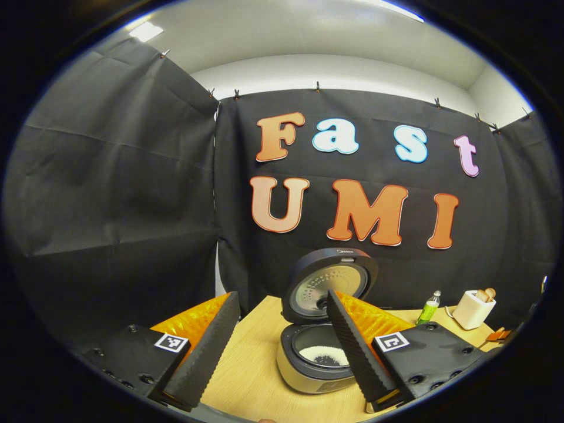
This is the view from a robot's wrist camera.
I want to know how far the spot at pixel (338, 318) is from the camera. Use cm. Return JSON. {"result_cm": 11.0}
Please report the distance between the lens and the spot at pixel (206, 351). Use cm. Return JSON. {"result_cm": 6.4}
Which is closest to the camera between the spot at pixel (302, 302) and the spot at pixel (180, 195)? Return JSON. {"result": "spot at pixel (302, 302)"}
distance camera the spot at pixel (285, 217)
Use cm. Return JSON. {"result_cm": 97.3}
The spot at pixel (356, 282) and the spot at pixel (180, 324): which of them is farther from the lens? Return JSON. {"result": "spot at pixel (356, 282)"}
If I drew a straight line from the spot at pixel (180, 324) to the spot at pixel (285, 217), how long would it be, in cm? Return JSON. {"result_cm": 89.6}
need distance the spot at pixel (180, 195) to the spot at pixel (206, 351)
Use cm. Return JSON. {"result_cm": 90.0}
